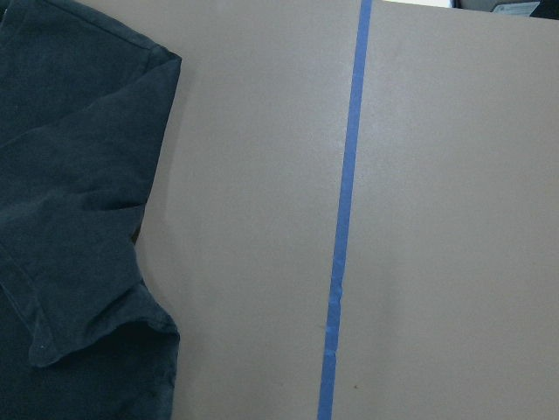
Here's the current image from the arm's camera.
checking depth order, point (333,80) or point (239,381) nearer the camera?
=> point (239,381)
Find the depth of point (228,302). Answer in centimetres. No need to be exact. Don't use digits.
=> thirty-one centimetres
Camera-to-point (465,129) range (centimetres)? No need to be exact. Don't use digits.
=> thirty-five centimetres
Out of point (63,226) and point (114,64), which one is the farther away?
=> point (114,64)
